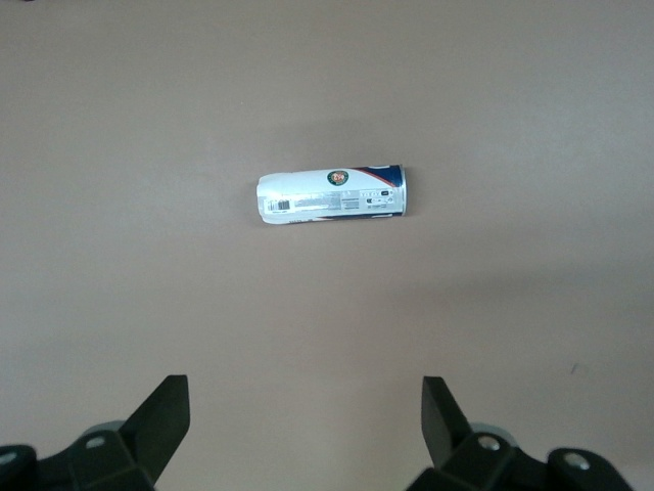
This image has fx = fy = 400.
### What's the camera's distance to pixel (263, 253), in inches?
That's 25.2 in.

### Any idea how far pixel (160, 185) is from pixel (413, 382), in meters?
Approximately 0.521 m.

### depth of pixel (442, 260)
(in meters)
Somewhere near 0.628 m.

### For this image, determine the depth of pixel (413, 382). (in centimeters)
About 65.2 cm.

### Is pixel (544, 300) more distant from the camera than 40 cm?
Yes

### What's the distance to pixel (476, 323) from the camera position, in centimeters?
The camera is 63.7 cm from pixel (476, 323).

